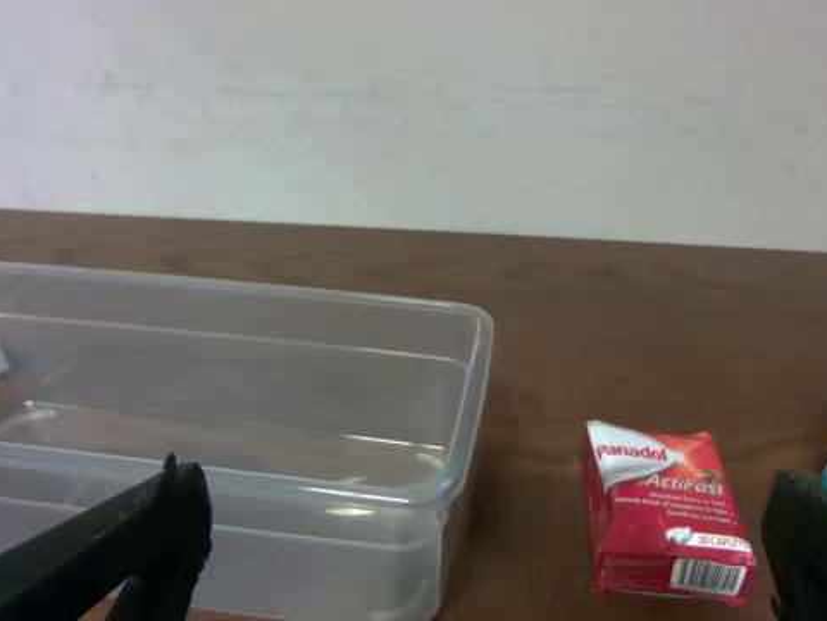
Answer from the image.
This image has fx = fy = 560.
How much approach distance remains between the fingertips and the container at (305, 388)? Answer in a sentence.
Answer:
To be level with the container at (305, 388), the gripper must still advance 20.6 cm.
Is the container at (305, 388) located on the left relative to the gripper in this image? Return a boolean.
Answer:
true
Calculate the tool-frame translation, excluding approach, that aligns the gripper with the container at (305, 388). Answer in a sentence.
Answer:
To center the container at (305, 388) on the tool axis, the gripper moves 10.7 cm to the left and 10.8 cm down.
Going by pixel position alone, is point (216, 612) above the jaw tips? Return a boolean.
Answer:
False.
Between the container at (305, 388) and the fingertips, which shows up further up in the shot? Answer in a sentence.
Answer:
The container at (305, 388) is further up in the shot.
